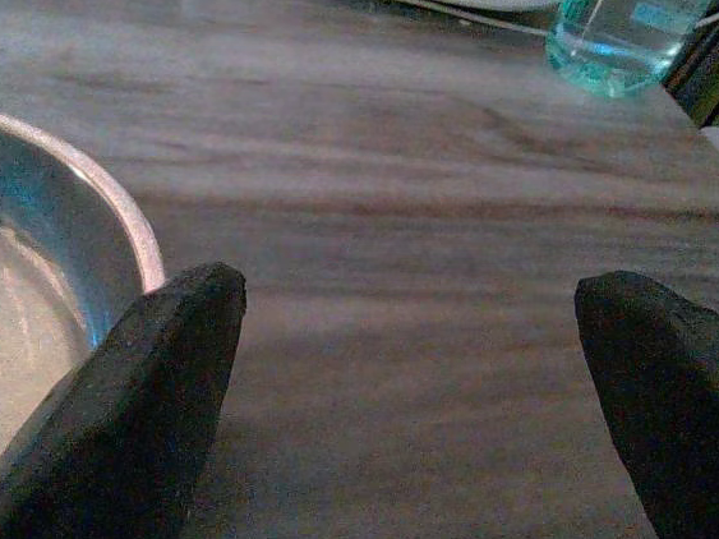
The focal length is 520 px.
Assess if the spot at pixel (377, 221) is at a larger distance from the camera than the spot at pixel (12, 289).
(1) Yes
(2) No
1
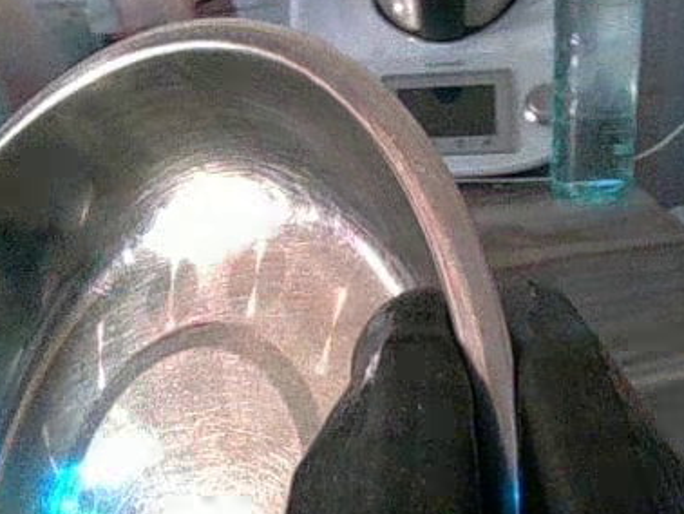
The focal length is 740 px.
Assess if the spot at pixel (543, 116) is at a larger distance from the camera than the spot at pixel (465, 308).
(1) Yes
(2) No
1
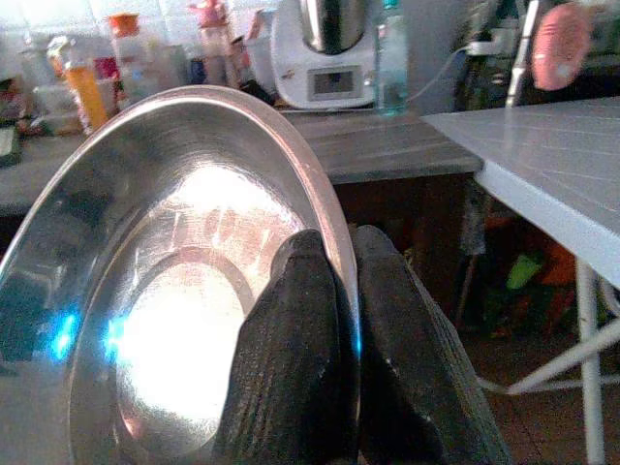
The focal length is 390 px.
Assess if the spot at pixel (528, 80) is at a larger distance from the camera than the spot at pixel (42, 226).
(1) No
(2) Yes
2
